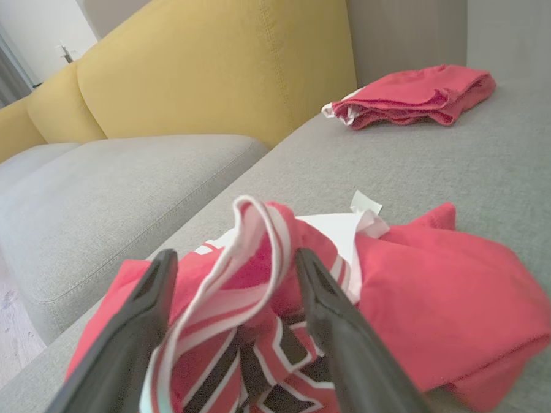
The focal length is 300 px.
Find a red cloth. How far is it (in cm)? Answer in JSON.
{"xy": [433, 92], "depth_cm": 31.6}
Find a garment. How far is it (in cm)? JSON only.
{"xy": [454, 305], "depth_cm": 13.4}
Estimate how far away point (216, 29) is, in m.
0.605
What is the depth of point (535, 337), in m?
0.116
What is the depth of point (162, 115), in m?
0.942
